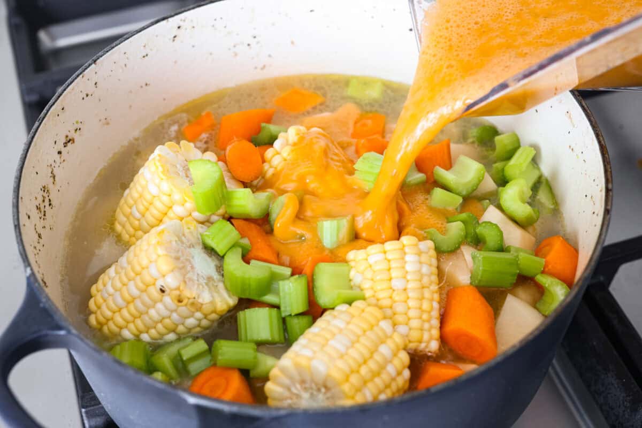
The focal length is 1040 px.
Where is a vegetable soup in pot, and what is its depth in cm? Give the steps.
Location: (299, 255)
Endpoints: (68, 247), (572, 247)
Size in the image = 572 - 68 = 504 px
Actual size ≈ 22.7 cm
Depth = focal length × actual size / size in the image = 1040 × 22.7 / 504 = 46.8 cm
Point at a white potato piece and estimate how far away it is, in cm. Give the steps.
Location: (514, 322)
Endpoints: (497, 350), (527, 303)
Size in the image = √((527 - 497)² + (350 - 303)²) = 56 px
Actual size ≈ 2.4 cm
Depth = focal length × actual size / size in the image = 1040 × 2.4 / 56 = 44.6 cm
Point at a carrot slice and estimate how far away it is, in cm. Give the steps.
Location: (469, 325)
Endpoints: (457, 287), (481, 363)
Size in the image = √((481 - 457)² + (363 - 287)²) = 80 px
Actual size ≈ 3.4 cm
Depth = focal length × actual size / size in the image = 1040 × 3.4 / 80 = 44.2 cm
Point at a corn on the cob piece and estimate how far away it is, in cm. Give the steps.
Location: (161, 287)
Endpoints: (89, 322), (219, 258)
Size in the image = √((219 - 89)² + (322 - 258)²) = 145 px
Actual size ≈ 6.2 cm
Depth = focal length × actual size / size in the image = 1040 × 6.2 / 145 = 44.5 cm
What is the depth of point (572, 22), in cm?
46.1
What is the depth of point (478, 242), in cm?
48.0
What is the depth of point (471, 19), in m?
0.486
